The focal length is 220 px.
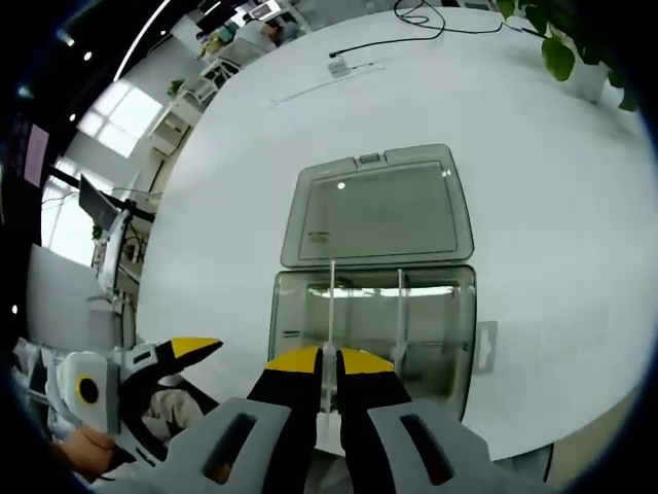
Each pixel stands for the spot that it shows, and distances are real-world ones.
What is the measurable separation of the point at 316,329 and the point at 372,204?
13.4 cm

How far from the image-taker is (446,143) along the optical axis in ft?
0.663

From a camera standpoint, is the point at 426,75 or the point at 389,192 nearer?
the point at 389,192

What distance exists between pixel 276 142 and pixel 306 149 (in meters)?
0.083

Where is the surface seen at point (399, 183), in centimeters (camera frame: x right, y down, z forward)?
(6.5, -6.4, 19.0)

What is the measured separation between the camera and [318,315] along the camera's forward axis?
211 mm

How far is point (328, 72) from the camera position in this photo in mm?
355

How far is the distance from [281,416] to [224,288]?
27.0 cm

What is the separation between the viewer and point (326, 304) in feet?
0.691

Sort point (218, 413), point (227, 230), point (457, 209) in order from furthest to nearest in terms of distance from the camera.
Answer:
1. point (227, 230)
2. point (457, 209)
3. point (218, 413)

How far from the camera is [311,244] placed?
0.204 meters

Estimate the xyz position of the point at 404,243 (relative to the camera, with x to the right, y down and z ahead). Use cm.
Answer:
(6.0, -0.6, 16.7)

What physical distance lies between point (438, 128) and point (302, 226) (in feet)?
0.671

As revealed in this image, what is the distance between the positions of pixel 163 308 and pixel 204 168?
350 mm

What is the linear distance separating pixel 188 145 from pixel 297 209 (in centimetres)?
72.0

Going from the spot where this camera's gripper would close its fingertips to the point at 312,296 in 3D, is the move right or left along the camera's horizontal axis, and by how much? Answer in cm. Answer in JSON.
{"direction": "left", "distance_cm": 2.2}

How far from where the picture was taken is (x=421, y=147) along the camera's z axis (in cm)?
18.1

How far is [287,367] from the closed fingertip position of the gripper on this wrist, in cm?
4.7

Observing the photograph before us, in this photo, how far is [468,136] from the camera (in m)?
0.192

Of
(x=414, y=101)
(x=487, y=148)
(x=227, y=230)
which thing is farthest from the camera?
(x=227, y=230)

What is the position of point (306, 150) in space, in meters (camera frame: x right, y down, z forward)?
(-0.034, -0.147, 0.293)

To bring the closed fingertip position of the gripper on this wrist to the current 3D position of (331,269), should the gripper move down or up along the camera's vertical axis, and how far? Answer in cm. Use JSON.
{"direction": "up", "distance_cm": 4.7}

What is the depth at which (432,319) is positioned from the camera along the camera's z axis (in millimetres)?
164

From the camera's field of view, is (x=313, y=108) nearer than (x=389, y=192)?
No

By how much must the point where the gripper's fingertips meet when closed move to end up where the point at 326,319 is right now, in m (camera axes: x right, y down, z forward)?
(-0.008, 0.005, 0.080)

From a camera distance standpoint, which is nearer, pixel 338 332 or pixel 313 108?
pixel 338 332

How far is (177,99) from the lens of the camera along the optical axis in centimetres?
218.3
